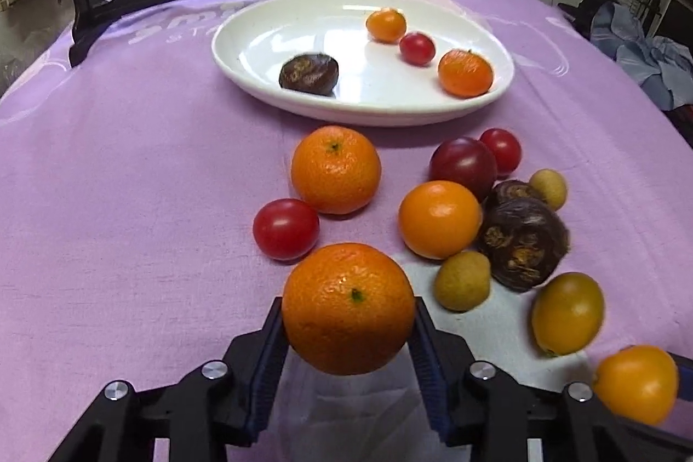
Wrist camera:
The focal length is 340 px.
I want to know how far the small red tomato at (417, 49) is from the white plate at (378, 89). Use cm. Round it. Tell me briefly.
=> About 6 cm, straight-line.
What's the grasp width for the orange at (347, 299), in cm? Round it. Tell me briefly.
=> Maybe 4 cm.
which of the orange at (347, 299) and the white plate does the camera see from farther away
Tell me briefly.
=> My answer is the white plate.
